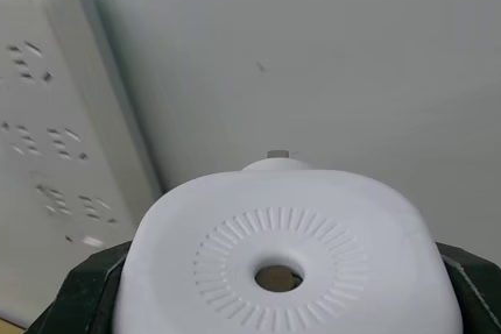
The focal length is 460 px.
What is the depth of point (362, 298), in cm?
7.2
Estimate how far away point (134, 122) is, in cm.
22.6
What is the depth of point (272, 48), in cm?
18.6
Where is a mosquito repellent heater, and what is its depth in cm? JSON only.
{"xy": [288, 318], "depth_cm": 7.0}
